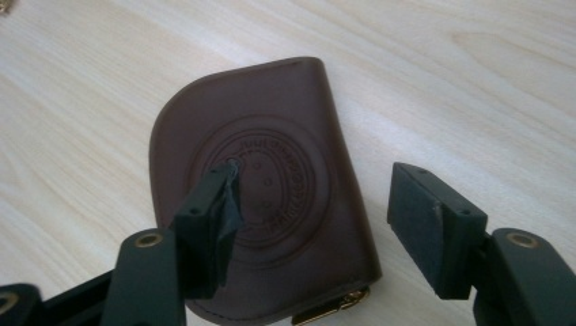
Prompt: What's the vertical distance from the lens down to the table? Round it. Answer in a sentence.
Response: The lens's height over the table is 6 inches.

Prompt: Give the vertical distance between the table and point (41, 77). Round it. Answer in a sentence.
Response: Point (41, 77) is 0 inches above the table.

